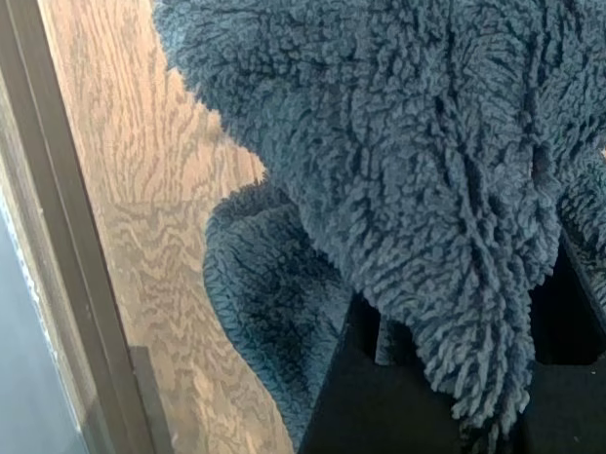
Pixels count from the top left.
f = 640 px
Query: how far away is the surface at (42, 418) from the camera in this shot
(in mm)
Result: about 518mm
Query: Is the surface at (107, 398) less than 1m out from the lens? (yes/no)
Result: yes
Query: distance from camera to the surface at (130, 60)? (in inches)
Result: about 19.0in
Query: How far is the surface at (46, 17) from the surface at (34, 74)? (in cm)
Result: about 4.3cm
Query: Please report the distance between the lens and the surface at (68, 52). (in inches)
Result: about 19.1in
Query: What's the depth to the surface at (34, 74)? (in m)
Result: about 0.469m
